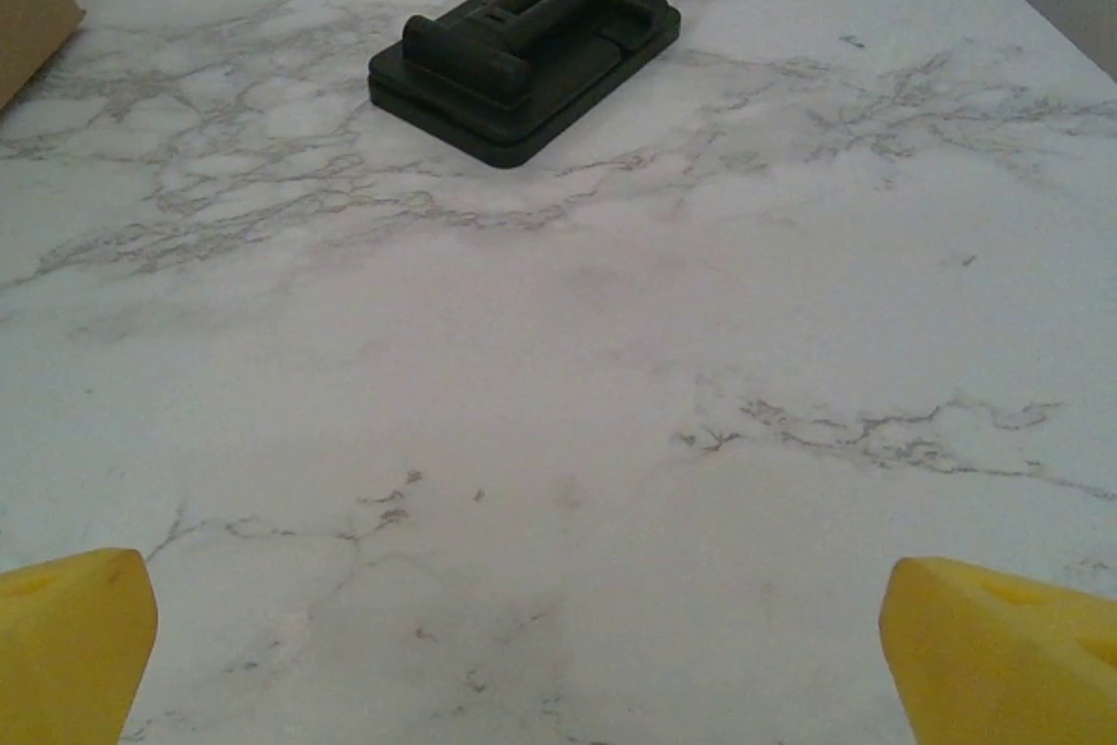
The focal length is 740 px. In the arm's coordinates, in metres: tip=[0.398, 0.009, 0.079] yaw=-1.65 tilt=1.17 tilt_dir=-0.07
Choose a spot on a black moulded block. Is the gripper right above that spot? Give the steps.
Black moulded block: pixel (525, 38)
Spot straight below the gripper: (523, 724)
Gap right in the picture: about 0.001 m
Gap up in the picture: about 0.203 m
Picture right, in the arm's axes = (cos(yaw), sin(yaw)) = (cos(-1.65), sin(-1.65)) = (-0.079, -0.997)
Picture up, in the arm's axes = (-sin(yaw), cos(yaw)) = (0.997, -0.079)
Move = gap right * picture right + gap up * picture up = 0.001 * (-0.079, -0.997) + 0.203 * (0.997, -0.079) = (0.202, -0.017) m
Target = tip + move = (0.398, 0.009) + (0.202, -0.017) = (0.600, -0.008) m
Length of the move = sqrt(0.202^2 + (-0.017)^2) = 0.203 m
Lined up (within 0.02 m)? 0.203 >= 0.02, so no
